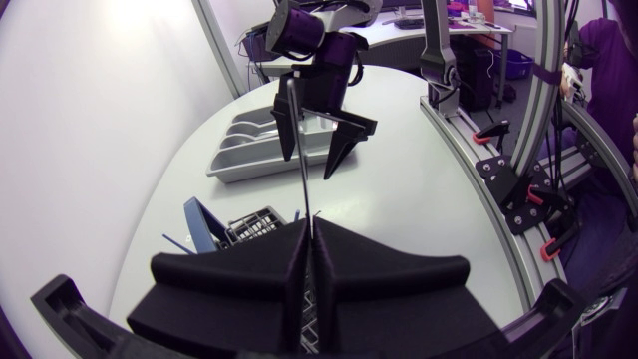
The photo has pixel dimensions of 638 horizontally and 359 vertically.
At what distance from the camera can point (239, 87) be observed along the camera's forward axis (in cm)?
102.0

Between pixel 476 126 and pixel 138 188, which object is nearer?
pixel 476 126

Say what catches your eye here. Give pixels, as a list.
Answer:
- thin metal utensil (300, 160)

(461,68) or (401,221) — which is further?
(461,68)

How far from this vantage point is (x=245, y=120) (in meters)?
0.72

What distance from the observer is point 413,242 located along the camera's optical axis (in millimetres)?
317

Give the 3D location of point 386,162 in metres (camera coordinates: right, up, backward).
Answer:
(0.162, 0.001, -0.461)

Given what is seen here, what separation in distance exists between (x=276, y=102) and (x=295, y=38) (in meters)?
0.12

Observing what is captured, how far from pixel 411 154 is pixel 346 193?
17.1 centimetres

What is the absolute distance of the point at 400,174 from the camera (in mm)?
427

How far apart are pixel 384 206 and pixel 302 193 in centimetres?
16.9

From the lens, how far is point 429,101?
1.651 feet

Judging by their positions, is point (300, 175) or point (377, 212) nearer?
point (377, 212)

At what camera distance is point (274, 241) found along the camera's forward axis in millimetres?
69

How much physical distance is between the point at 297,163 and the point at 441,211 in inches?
12.35

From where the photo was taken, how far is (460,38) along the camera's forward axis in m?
1.39

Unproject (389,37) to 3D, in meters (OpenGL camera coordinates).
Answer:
(0.488, 0.768, -1.174)

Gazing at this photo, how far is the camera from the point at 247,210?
469mm
